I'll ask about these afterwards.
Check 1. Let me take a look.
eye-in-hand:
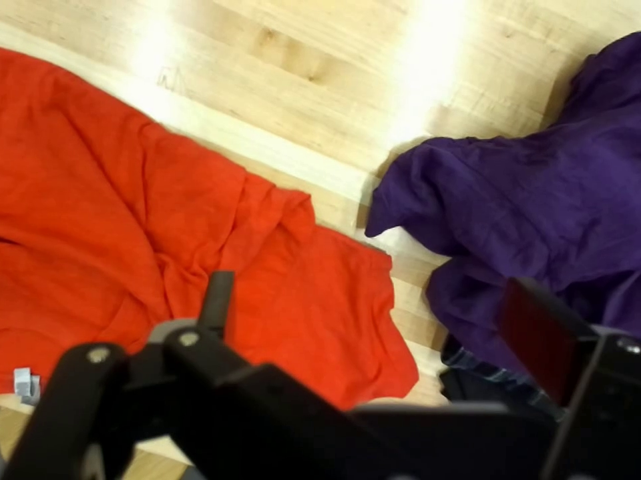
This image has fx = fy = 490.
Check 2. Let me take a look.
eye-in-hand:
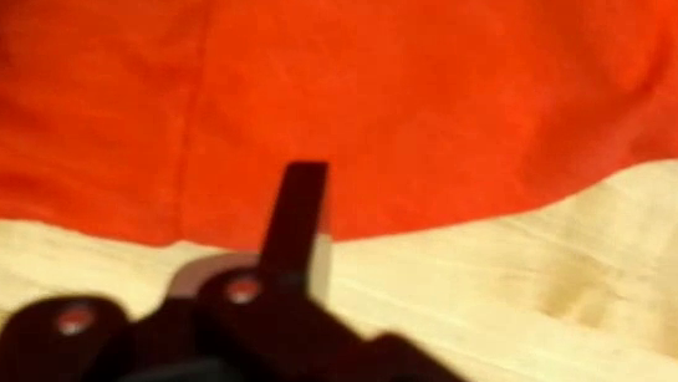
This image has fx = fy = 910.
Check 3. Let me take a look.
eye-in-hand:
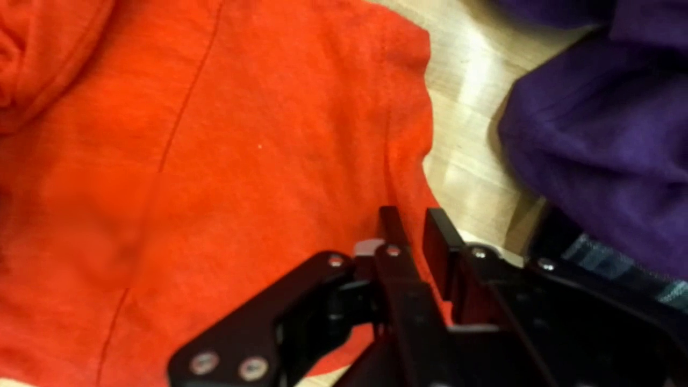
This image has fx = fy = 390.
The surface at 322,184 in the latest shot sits 7.4 inches from the camera.
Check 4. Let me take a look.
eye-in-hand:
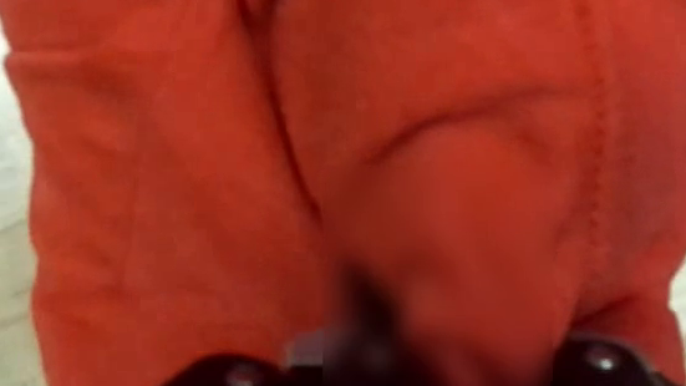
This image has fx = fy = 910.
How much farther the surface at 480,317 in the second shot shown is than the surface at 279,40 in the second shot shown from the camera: 1.8 inches.
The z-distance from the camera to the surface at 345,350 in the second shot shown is 3.8 inches.
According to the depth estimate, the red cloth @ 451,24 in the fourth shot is 5.3 inches from the camera.
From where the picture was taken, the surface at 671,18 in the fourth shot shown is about 5.5 inches away.
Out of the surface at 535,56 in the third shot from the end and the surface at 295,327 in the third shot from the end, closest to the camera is the surface at 295,327 in the third shot from the end.
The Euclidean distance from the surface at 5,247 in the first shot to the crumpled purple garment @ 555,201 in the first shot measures 17.3 inches.
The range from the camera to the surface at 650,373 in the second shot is 12.1 inches.
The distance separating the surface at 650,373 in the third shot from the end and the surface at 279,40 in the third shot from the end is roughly 6.6 inches.
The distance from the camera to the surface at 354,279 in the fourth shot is 5.5 inches.
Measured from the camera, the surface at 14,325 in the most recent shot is 9.3 inches away.
